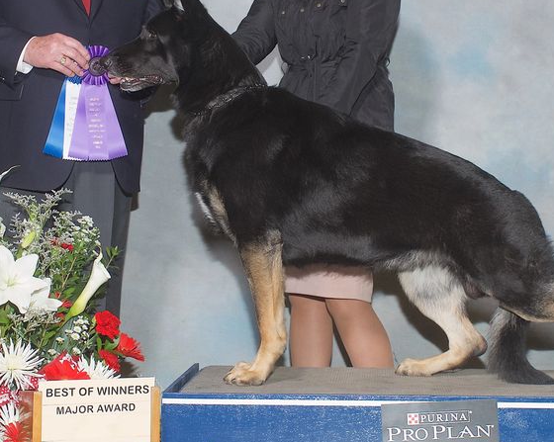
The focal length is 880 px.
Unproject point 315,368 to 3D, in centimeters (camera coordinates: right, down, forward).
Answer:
(16, 63, 381)

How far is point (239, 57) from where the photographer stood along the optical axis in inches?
144

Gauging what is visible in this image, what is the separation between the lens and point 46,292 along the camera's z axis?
10.8 ft

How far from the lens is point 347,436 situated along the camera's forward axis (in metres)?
3.03

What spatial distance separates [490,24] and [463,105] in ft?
1.56

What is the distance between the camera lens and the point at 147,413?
3008 mm

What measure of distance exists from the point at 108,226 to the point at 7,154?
0.55 metres

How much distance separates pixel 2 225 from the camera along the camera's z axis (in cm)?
353

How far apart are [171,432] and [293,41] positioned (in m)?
1.92

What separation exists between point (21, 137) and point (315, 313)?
1.61 metres

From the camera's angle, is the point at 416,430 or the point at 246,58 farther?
the point at 246,58

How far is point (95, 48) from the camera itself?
12.7 ft

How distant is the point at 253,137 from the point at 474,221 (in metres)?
0.92

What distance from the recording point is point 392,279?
16.3ft

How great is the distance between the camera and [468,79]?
490 cm

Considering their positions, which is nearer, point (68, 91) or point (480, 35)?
point (68, 91)

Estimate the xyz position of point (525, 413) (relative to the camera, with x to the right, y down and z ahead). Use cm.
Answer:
(84, 65, 300)

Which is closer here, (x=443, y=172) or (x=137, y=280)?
(x=443, y=172)

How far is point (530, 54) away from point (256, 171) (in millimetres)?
2173

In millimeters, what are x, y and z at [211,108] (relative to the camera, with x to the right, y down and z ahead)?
(-272, -466, 3605)

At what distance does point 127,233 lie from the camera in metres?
4.35

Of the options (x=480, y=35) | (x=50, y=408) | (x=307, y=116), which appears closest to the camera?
(x=50, y=408)

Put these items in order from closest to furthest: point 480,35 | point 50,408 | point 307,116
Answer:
point 50,408 → point 307,116 → point 480,35
